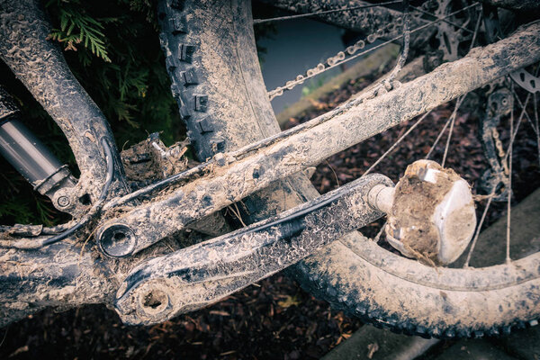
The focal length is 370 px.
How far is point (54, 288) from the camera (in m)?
0.244
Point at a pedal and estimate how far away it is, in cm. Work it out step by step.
Position in the image: (427, 212)
Edges: (402, 177), (459, 256)
Size in the image = sqrt((459 - 402)^2 + (256 - 177)^2) = 97 px
Physical size: about 5.3 cm
Distance from the camera = focal length * physical size / size in the image = 370 * 5.3 / 97 = 20.2 cm
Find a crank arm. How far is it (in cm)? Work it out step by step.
Position in the image: (242, 256)
Edges: (118, 310), (391, 185)
Size in the image = sqrt((391 - 118)^2 + (310 - 185)^2) = 300 px
Physical size: about 19.7 cm
Distance from the camera = focal length * physical size / size in the image = 370 * 19.7 / 300 = 24.3 cm
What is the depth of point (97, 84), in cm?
38.3
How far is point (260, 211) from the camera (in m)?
0.287
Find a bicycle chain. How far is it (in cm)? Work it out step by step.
Position in the image: (335, 59)
Edges: (268, 97), (401, 20)
Size in the image = sqrt((401 - 268)^2 + (97 - 20)^2) = 154 px
Physical size: about 13.2 cm
Distance from the camera = focal length * physical size / size in the image = 370 * 13.2 / 154 = 31.7 cm
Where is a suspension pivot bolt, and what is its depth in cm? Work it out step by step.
Position in the image: (117, 240)
Edges: (97, 237), (136, 244)
Size in the image = sqrt((136 - 97)^2 + (244 - 237)^2) = 40 px
Physical size: about 2.6 cm
Distance from the camera = focal length * physical size / size in the image = 370 * 2.6 / 40 = 24.1 cm
